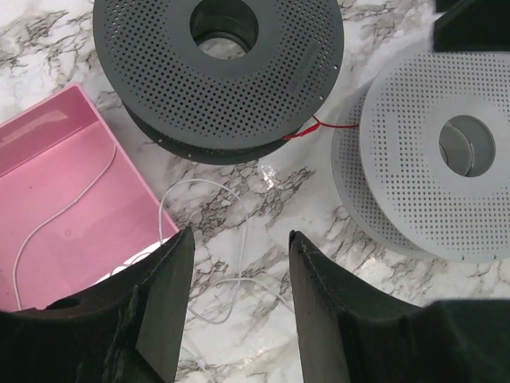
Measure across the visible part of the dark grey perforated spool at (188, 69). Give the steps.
Real span ≈ 18.4 cm
Opposite edges: (104, 69), (338, 69)
Span in pixels = 338 - 104 = 234 px
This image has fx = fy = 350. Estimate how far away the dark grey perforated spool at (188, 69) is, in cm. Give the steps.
Depth = focal length * real span / span in pixels = 350 * 18.4 / 234 = 27.5 cm
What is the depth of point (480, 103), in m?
0.304
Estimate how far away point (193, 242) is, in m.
0.152
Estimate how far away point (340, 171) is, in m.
0.348
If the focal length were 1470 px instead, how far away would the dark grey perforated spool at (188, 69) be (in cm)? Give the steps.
Depth = focal length * real span / span in pixels = 1470 * 18.4 / 234 = 115.6 cm
